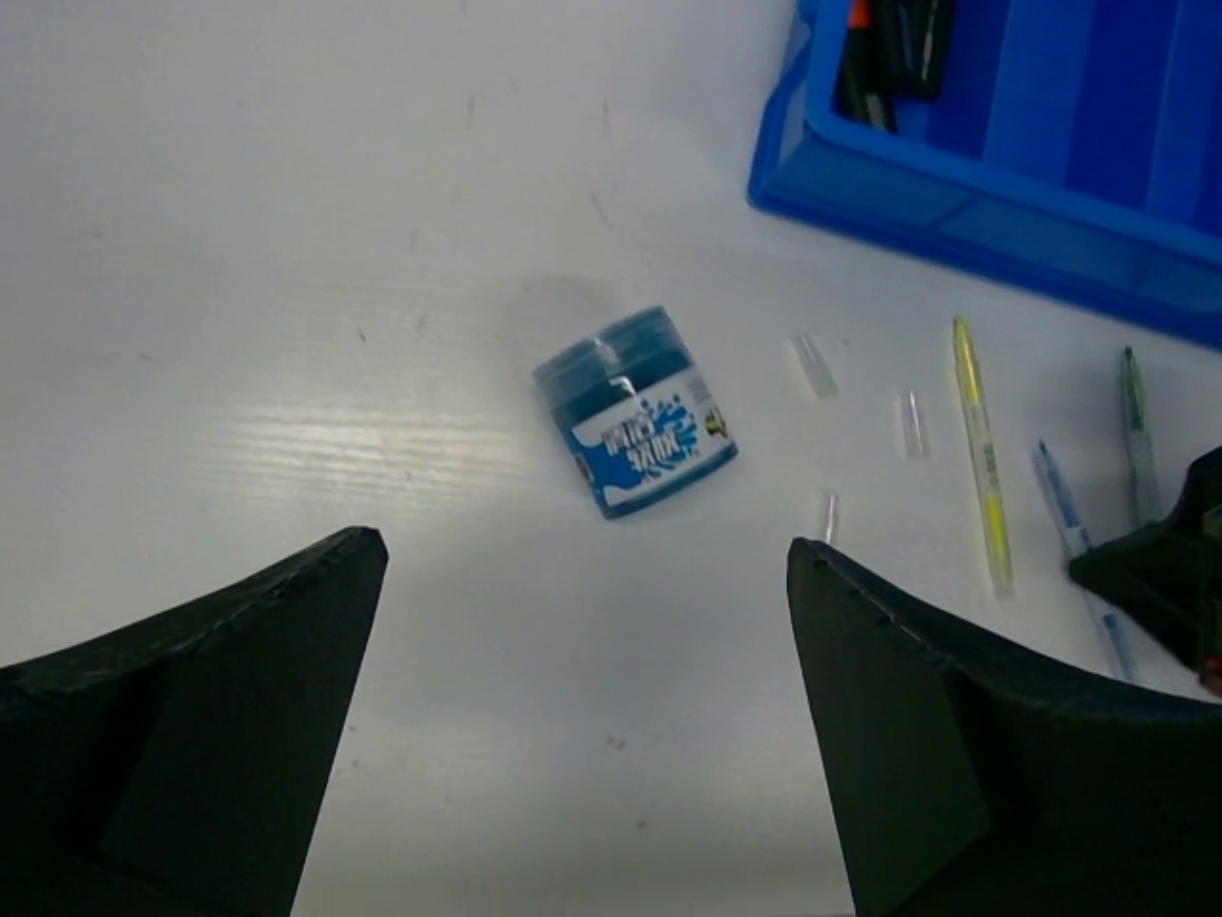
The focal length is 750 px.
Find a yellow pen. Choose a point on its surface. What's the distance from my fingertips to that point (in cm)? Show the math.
Where the fingertips would meet: at (580, 549), depth: about 14.9 cm
Yellow pen: at (965, 352), depth: about 37.8 cm
Forward = object depth - fingertip depth = 37.8 - 14.9 = 22.9 cm
Right of the fingertips: about 18.6 cm
Down from the fingertips: about -7.4 cm
Total distance = sqrt(forward^2 + right^2 + down^2) = sqrt(22.9^2 + 18.6^2 + (-7.4)^2) = 30.4 cm
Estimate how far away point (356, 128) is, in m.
0.338
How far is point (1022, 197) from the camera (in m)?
0.299
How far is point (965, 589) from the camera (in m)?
0.376
